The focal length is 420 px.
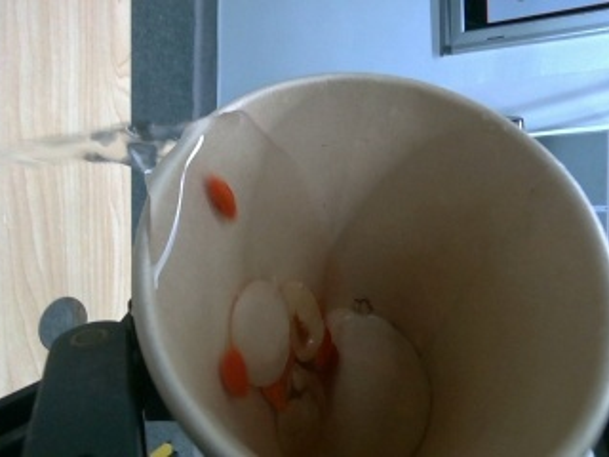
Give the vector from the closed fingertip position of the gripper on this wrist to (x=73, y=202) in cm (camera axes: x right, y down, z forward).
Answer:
(-22.8, -3.1, 27.9)

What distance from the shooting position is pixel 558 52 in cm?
120.7

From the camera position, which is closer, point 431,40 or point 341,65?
point 431,40

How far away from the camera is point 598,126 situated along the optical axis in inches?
67.92

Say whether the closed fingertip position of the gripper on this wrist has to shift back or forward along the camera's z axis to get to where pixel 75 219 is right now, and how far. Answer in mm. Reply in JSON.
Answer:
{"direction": "forward", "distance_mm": 280}

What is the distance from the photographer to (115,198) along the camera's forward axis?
0.438m

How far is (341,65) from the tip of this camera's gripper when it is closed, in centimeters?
146.9

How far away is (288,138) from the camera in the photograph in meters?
0.094

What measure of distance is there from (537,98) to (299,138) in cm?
159.7

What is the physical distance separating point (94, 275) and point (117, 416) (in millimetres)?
403

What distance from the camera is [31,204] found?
353 millimetres

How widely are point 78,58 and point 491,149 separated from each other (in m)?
0.430

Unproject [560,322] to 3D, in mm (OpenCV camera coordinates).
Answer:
(45, 17, 72)

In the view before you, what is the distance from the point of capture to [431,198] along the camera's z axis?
0.351 feet

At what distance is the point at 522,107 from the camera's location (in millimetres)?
1513

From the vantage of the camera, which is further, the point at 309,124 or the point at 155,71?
the point at 155,71

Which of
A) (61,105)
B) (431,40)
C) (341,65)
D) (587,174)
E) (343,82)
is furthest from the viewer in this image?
(587,174)

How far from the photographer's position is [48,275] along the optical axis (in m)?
0.367

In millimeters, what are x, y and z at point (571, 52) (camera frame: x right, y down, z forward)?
(789, -519, 1194)

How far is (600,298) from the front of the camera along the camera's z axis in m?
0.065

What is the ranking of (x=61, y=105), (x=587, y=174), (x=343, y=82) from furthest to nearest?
(x=587, y=174)
(x=61, y=105)
(x=343, y=82)

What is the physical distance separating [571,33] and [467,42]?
0.943 ft

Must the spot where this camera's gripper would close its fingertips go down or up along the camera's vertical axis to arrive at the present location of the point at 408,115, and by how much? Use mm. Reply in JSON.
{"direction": "up", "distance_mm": 32}

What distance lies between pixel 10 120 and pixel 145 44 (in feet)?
3.871

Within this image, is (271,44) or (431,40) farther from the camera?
(271,44)

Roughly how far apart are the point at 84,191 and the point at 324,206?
359 mm

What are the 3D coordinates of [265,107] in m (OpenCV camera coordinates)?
(-0.008, -0.025, 0.087)
